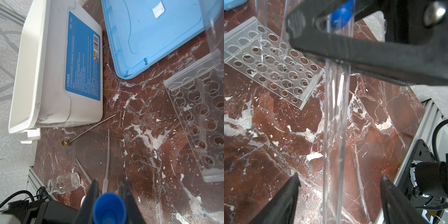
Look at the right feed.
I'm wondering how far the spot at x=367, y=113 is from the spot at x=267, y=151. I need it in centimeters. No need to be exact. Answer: 21 cm.
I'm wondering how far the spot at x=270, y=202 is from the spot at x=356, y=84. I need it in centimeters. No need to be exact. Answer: 28 cm.
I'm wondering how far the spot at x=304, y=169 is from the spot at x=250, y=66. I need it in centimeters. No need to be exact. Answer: 18 cm.
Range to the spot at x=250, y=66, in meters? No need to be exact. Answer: 0.20 m.
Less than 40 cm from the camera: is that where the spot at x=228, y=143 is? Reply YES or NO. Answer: YES.
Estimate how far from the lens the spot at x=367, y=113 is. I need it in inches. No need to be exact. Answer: 12 in.
